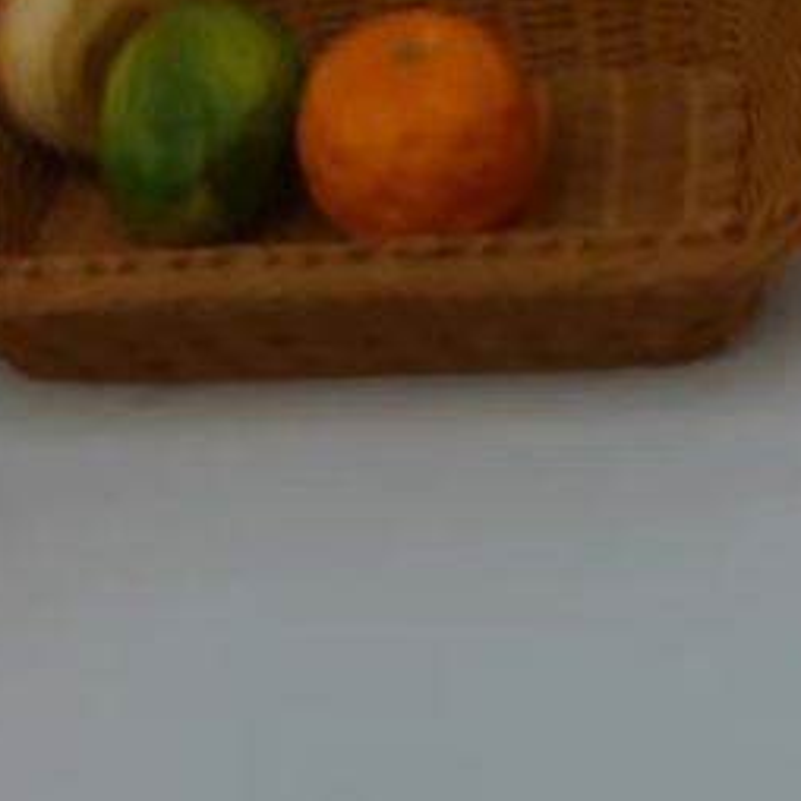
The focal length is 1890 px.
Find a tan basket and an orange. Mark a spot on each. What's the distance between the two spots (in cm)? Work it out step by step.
Tan basket: at (689, 39), depth ≈ 63.4 cm
Orange: at (414, 108), depth ≈ 55.4 cm
Offset in the image plane ≈ 10.0 cm
Depth offset = 63.4 - 55.4 = 8.0 cm
Distance = √(offset in the image plane² + depth offset²) = √(10.0² + 8.0²) = 12.8 cm
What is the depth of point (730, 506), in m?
0.527
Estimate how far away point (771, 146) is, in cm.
57.9
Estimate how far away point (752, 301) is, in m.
0.535
